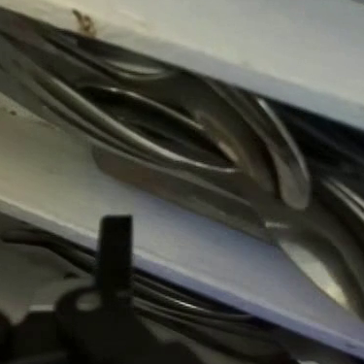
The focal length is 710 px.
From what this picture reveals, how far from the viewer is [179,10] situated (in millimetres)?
161

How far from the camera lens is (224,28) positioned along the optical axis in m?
0.160

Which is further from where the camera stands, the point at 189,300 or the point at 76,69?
the point at 189,300

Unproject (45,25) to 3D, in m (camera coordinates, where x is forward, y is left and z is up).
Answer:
(0.200, 0.039, 0.045)

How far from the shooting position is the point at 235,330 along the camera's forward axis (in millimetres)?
266

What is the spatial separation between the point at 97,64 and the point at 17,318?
131 millimetres

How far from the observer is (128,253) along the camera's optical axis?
5.58 inches

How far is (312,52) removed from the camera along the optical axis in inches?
6.23

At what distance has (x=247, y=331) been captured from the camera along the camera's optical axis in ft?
0.863

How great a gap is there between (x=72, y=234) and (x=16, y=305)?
0.283 ft

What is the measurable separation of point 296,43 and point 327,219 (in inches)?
2.08

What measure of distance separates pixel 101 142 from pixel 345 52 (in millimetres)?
84

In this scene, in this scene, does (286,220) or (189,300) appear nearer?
(286,220)

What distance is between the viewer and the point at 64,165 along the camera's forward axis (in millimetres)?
231

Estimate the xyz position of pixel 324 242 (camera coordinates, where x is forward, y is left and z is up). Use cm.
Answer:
(19.5, -3.8, -1.6)

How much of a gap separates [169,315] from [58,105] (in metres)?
0.101

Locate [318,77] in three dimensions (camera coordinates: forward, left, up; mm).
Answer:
(154, -29, 23)

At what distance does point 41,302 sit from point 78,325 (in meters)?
0.182

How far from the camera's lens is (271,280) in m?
0.215

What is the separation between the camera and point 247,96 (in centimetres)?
17.7
